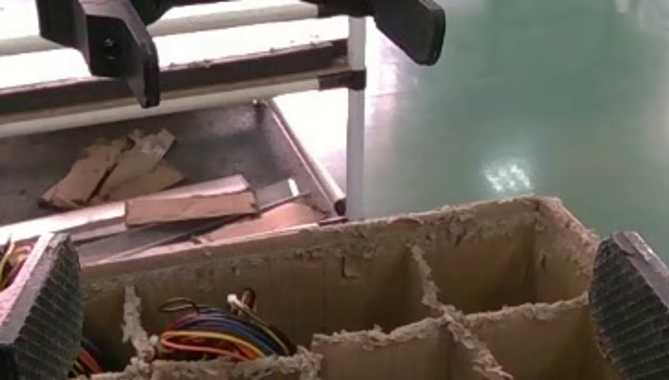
### What's the depth to the spot at pixel (211, 149)? Tell me briefly.
Relative to the camera, the spot at pixel (211, 149) sits at a depth of 1755 millimetres.

### What's the depth to the spot at pixel (539, 243)? Tell me briefly.
Relative to the camera, the spot at pixel (539, 243) sits at a depth of 565 millimetres.

### What's the depth to the spot at pixel (228, 149)? Tell me briefly.
Relative to the camera, the spot at pixel (228, 149) sits at a depth of 1757 millimetres.

### What's the depth to the spot at pixel (486, 235)? Tell me briefly.
Relative to the camera, the spot at pixel (486, 235) sits at a depth of 561 millimetres.

### What's the depth to the spot at pixel (114, 32)? Tell me briefly.
Relative to the camera, the spot at pixel (114, 32) sits at a depth of 263 millimetres.

### What's the depth to the spot at pixel (589, 184)? Tell me briefly.
Relative to the camera, the spot at pixel (589, 184) sits at a depth of 2675 millimetres.

